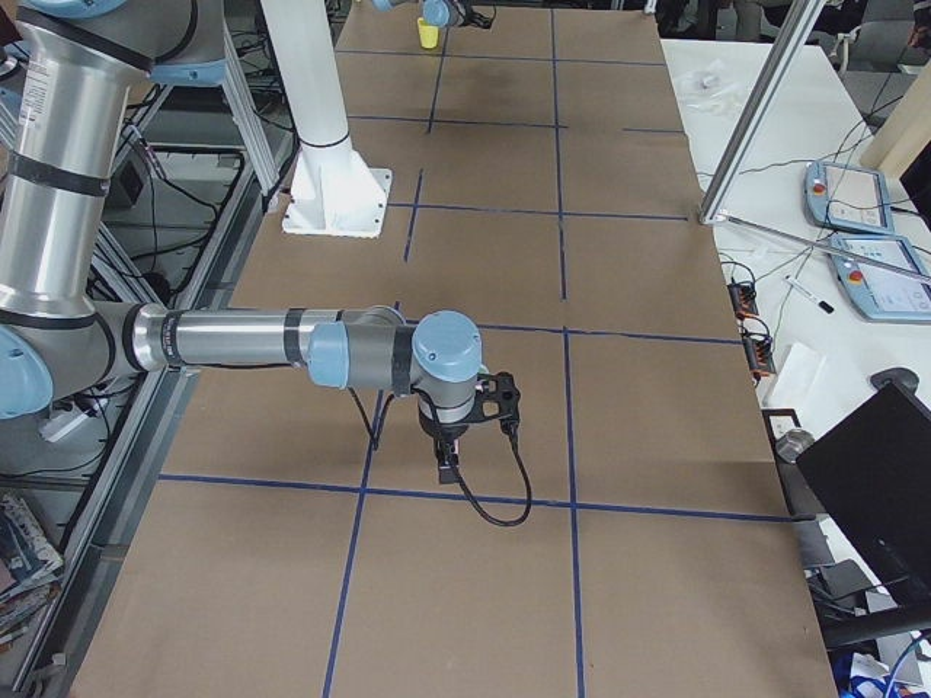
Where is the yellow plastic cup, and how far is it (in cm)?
(428, 34), 191.3 cm
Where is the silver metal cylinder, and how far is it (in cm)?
(789, 447), 108.2 cm
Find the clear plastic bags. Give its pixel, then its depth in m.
(707, 92), 1.954 m
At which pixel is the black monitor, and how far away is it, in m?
(873, 467), 0.821 m
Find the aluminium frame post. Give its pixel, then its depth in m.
(797, 25), 1.015 m
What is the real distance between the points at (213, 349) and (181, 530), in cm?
46.3
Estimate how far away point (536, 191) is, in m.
1.52
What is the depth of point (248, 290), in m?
1.31
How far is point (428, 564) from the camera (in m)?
0.95
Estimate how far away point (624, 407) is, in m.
1.12
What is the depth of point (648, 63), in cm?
194.4
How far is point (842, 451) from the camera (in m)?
0.88
